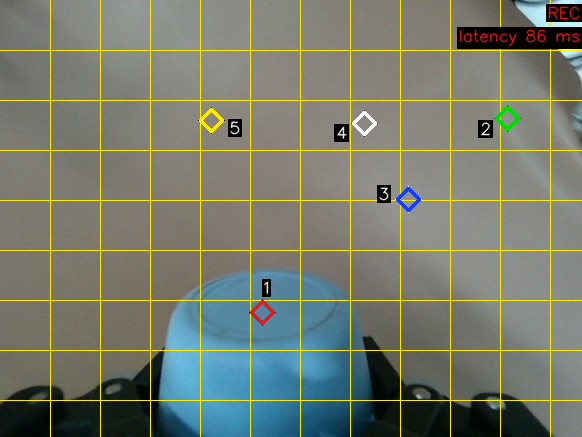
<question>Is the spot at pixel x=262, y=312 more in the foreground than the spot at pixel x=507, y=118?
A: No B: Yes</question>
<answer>B</answer>
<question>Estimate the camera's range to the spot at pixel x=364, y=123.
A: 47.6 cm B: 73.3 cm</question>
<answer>A</answer>
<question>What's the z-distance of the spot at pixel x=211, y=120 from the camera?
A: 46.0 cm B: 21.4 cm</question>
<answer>A</answer>
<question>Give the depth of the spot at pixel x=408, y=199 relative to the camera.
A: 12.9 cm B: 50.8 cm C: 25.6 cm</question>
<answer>B</answer>
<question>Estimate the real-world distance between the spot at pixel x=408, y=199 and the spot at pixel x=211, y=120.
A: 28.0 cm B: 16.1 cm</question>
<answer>A</answer>
